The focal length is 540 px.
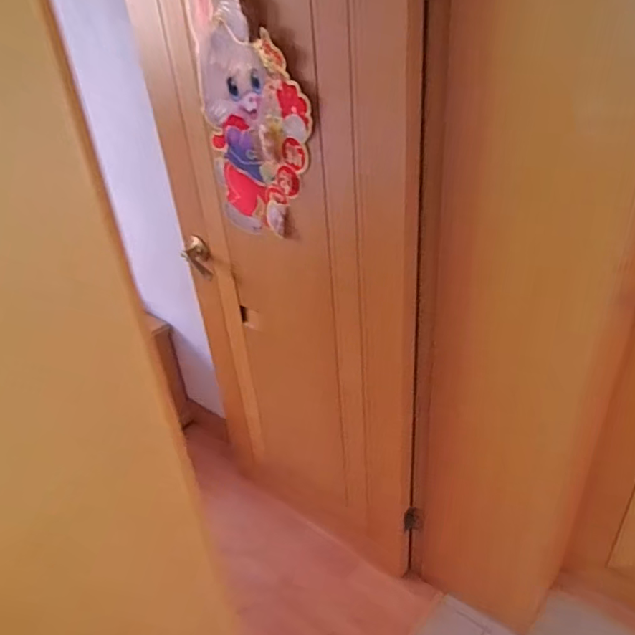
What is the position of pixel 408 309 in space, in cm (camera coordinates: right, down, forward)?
(20.4, -1.4, 119.9)

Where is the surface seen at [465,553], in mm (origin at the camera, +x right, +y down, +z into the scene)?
(424, 678, 1485)

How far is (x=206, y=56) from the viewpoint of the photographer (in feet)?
4.128

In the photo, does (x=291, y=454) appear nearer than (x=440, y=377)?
No

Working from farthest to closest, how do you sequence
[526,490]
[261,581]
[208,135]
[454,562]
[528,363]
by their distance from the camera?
[261,581]
[454,562]
[208,135]
[526,490]
[528,363]

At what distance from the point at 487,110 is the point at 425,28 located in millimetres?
167

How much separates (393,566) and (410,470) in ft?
1.366

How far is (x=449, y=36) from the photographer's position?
921 millimetres

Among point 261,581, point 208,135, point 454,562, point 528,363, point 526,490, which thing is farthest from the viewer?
point 261,581

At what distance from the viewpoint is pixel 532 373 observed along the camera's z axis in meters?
1.069

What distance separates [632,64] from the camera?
78.9 cm

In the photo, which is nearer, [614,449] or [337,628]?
[614,449]

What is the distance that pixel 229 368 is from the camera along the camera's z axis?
1.793 meters

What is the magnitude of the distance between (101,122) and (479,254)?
4.209ft

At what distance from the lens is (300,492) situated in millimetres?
1847

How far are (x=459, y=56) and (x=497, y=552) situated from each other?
118.1 cm

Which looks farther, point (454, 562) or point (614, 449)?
point (454, 562)

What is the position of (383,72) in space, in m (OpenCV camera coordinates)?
(0.117, -0.419, 0.972)

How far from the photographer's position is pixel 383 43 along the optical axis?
953 mm

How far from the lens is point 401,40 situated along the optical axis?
0.927 meters

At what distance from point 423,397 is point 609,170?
668 millimetres

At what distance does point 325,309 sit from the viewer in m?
1.360

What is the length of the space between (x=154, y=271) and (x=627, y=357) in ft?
5.264
